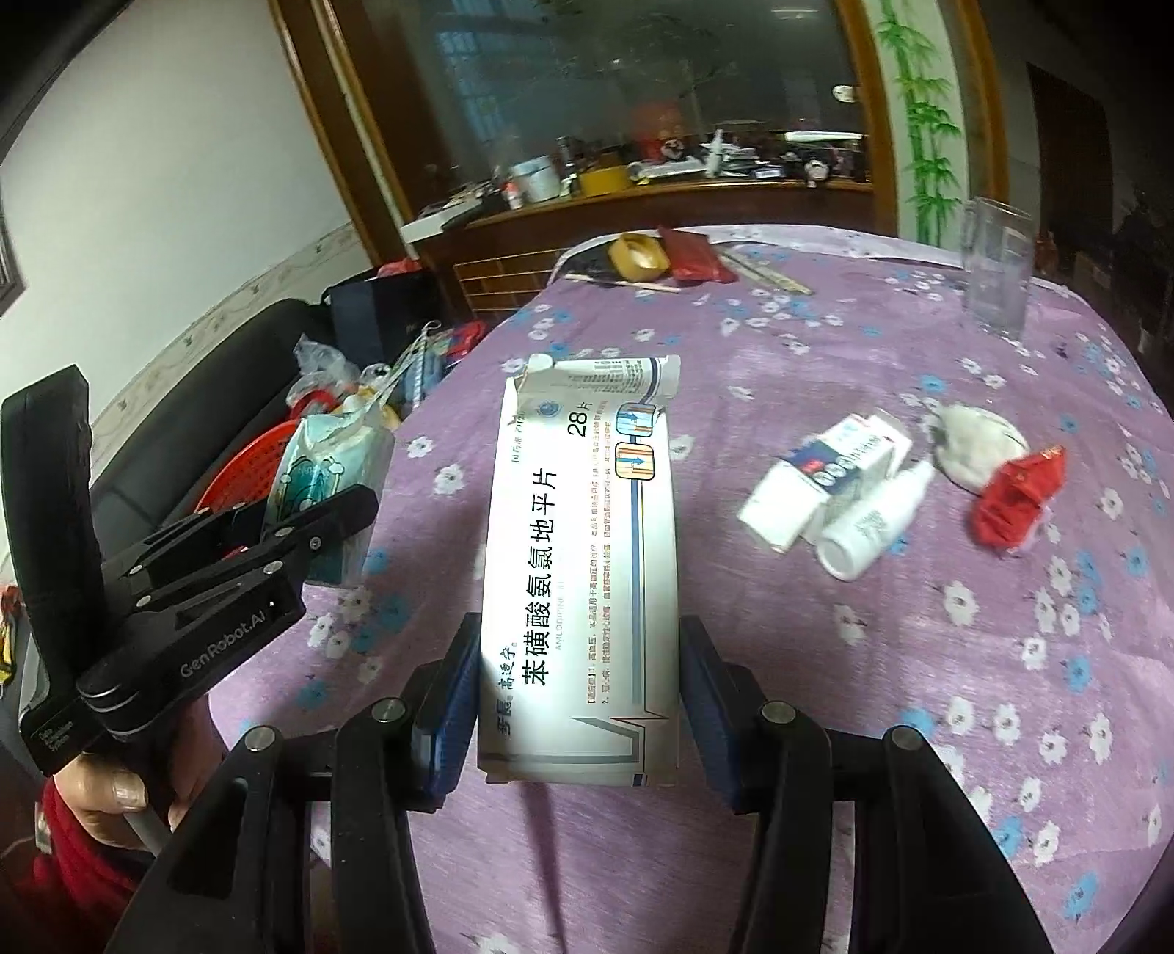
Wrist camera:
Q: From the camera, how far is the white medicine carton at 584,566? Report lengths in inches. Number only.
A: 4.5
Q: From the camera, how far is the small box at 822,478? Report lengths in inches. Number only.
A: 8.2
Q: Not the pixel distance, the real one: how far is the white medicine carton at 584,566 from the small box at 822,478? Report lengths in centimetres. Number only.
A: 15.9
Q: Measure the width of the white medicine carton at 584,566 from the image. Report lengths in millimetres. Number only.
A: 50
